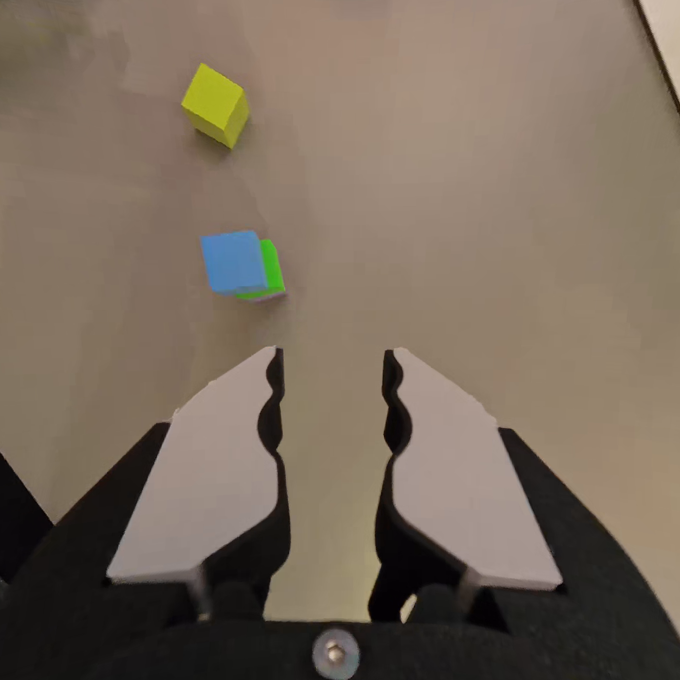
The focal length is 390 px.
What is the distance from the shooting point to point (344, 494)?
0.875 ft

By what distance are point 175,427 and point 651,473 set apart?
1.108ft

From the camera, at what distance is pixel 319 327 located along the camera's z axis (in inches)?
10.44

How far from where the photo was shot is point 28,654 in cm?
4.6

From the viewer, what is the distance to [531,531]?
0.216 feet

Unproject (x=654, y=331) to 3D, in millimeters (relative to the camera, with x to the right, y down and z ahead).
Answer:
(219, -2, 280)

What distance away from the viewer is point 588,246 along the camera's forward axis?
276 mm

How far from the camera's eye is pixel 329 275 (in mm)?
265

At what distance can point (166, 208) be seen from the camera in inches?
10.16

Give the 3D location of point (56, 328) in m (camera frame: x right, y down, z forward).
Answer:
(-0.185, -0.004, 0.253)

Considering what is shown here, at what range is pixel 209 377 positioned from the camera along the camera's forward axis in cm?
26.1

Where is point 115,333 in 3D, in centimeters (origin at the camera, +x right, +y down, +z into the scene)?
(-14.8, -0.1, 25.6)

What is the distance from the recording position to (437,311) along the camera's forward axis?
0.270m

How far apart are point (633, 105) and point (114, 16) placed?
32.6cm
